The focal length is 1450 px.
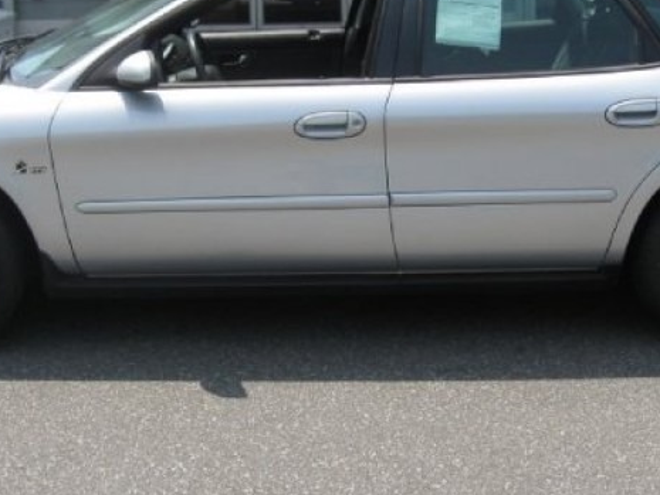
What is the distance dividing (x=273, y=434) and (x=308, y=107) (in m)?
1.21

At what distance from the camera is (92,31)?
5.60 metres

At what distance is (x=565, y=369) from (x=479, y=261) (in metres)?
0.50

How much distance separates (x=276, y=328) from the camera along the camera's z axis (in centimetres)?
571

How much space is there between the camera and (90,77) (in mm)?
5225

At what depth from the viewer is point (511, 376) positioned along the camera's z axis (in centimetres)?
515

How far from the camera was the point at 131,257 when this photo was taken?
5.26 meters

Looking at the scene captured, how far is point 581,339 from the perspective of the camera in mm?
5539

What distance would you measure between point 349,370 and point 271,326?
0.60m

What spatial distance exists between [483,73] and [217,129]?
99 centimetres

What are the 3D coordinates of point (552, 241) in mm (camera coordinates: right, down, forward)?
(814, -21, 5281)

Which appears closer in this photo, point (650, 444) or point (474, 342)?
point (650, 444)

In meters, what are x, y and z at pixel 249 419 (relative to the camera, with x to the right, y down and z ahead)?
(-0.27, 0.56, 4.78)

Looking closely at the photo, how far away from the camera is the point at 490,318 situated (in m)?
5.80

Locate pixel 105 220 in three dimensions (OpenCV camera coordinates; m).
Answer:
(-0.81, -0.10, 5.21)

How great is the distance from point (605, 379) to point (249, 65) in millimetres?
2126

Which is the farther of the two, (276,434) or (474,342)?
(474,342)

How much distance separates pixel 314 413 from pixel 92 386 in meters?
0.83

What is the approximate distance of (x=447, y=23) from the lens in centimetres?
528

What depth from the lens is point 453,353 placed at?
5.39 meters
